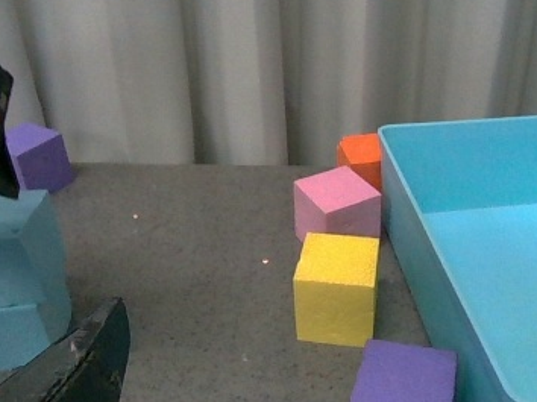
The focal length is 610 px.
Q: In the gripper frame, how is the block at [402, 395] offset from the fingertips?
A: Right: 1.7 in / down: 8.6 in / forward: 6.6 in
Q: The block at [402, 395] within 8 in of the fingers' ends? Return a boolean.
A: False
